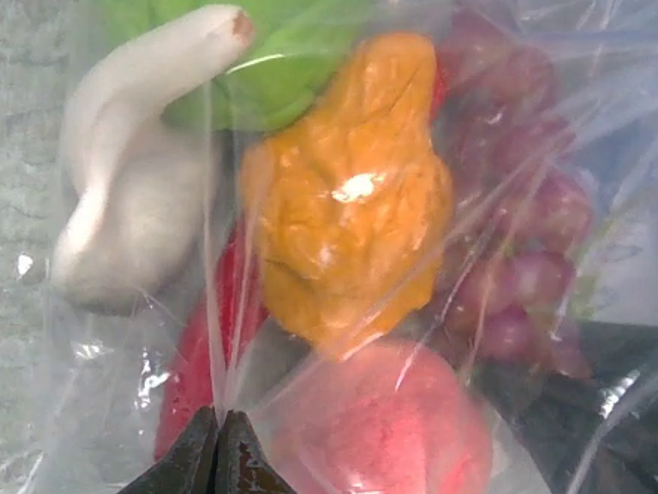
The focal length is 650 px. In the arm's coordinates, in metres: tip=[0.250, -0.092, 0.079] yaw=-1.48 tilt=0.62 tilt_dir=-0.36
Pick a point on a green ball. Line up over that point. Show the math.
Green ball: at (311, 15)
Going straight down, the gripper lands at: (174, 335)
Gap right in the picture ≈ 0.040 m
Gap up in the picture ≈ 0.093 m
Picture right, in the arm's axes = (cos(yaw), sin(yaw)) = (cos(-1.48), sin(-1.48)) = (0.091, -0.996)
Picture up, in the arm's axes = (-sin(yaw), cos(yaw)) = (0.996, 0.091)
Move = gap right × picture right + gap up × picture up = 0.040 × (0.091, -0.996) + 0.093 × (0.996, 0.091) = (0.096, -0.031) m
New position = tip + move = (0.250, -0.092) + (0.096, -0.031) = (0.346, -0.123) m
Distance to move = √(0.096² + (-0.031)²) = 0.101 m
Already lined up (within 0.02 m)? 0.101 ≥ 0.02, so no
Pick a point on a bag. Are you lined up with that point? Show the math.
Bag: at (500, 202)
Going straight down, the gripper lands at: (174, 335)
Gap right in the picture ≈ 0.106 m
Gap up in the picture ≈ 0.041 m
Picture right, in the arm's axes = (cos(yaw), sin(yaw)) = (cos(-1.48), sin(-1.48)) = (0.091, -0.996)
Picture up, in the arm's axes = (-sin(yaw), cos(yaw)) = (0.996, 0.091)
Move = gap right × picture right + gap up × picture up = 0.106 × (0.091, -0.996) + 0.041 × (0.996, 0.091) = (0.050, -0.102) m
New position = tip + move = (0.250, -0.092) + (0.050, -0.102) = (0.300, -0.194) m
Distance to move = √(0.050² + (-0.102)²) = 0.114 m
Lined up (within 0.02 m)? 0.114 ≥ 0.02, so no
